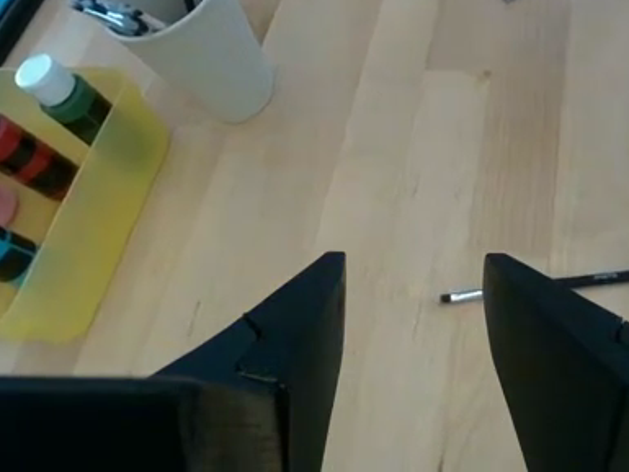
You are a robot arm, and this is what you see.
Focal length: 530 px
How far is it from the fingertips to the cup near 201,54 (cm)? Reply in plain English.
The distance from the fingertips to the cup near 201,54 is 26.3 centimetres.
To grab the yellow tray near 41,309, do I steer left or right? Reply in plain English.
With respect to the fingers, the yellow tray near 41,309 is located on the left.
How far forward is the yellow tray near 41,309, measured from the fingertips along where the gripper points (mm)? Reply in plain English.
For the fingertips to be even with the yellow tray near 41,309, the arm must advance 166 millimetres.
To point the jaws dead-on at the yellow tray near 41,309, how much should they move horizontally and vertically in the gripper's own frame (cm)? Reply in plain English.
In the gripper's frame, pointing the fingers straight at the yellow tray near 41,309 calls for a shift of 19.9 centimetres to the left and 11.9 centimetres down.
